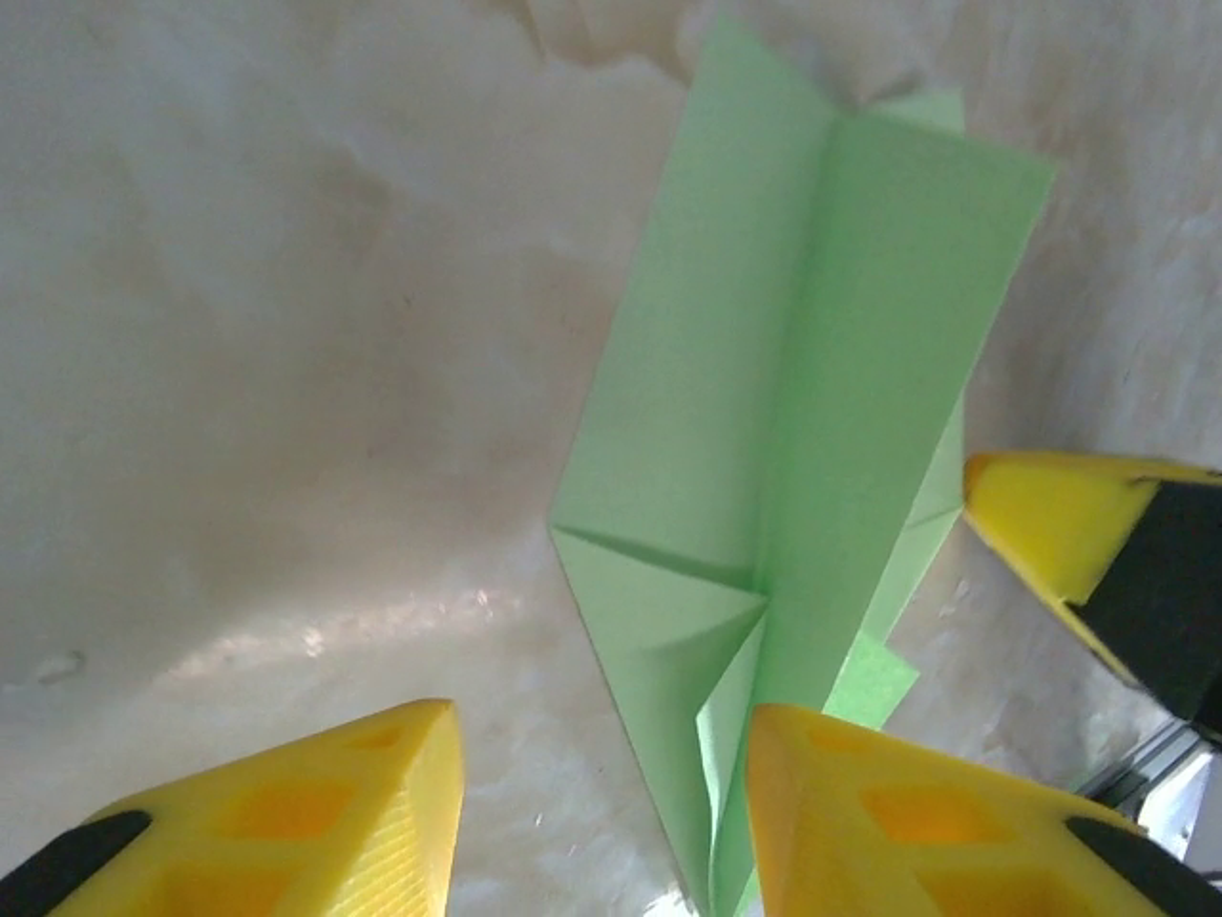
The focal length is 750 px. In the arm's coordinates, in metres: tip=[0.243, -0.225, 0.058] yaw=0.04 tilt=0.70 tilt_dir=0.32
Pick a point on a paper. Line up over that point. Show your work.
Paper: at (757, 501)
Going straight down, the gripper lands at: (436, 608)
Gap right in the image ≈ 0.079 m
Gap up in the image ≈ 0.003 m
Image right, in the arm's axes = (cos(yaw), sin(yaw)) = (cos(0.04), sin(0.04)) = (0.999, 0.040)
Image up, in the arm's axes = (-sin(yaw), cos(yaw)) = (-0.040, 0.999)
Move = gap right × image right + gap up × image up = 0.079 × (0.999, 0.040) + 0.003 × (-0.040, 0.999) = (0.079, 0.006) m
Goal = tip + move = (0.243, -0.225) + (0.079, 0.006) = (0.322, -0.219) m
Length of the move = √(0.079² + 0.006²) = 0.079 m
Lined up before moving (within 0.02 m)? 0.079 ≥ 0.02, so no
